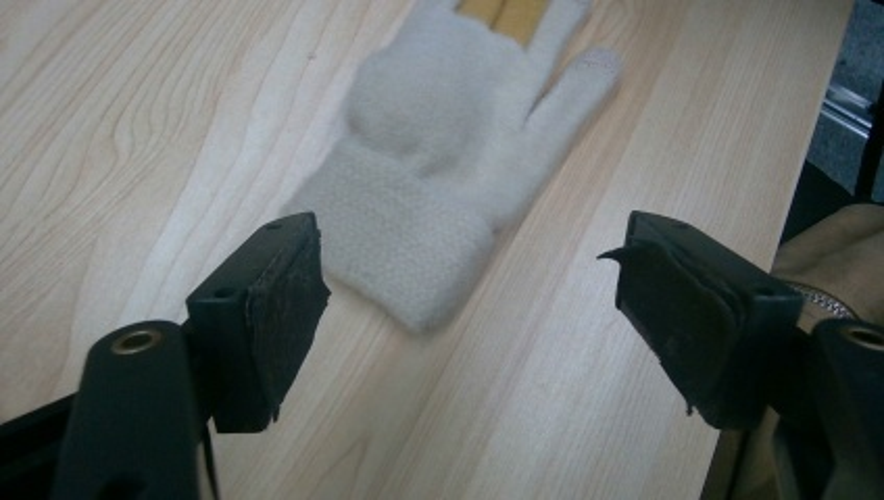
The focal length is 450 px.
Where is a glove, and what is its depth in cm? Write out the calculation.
Position in the image: (447, 155)
Edge pixels: (361, 69), (537, 192)
Span in pixels = sqrt((537 - 361)^2 + (192 - 69)^2) = 215 px
True span: about 9.1 cm
Distance from the camera = focal length * true span / span in pixels = 450 * 9.1 / 215 = 19.0 cm
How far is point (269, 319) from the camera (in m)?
0.078
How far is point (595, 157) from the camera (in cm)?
20.9
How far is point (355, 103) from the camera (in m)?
0.176
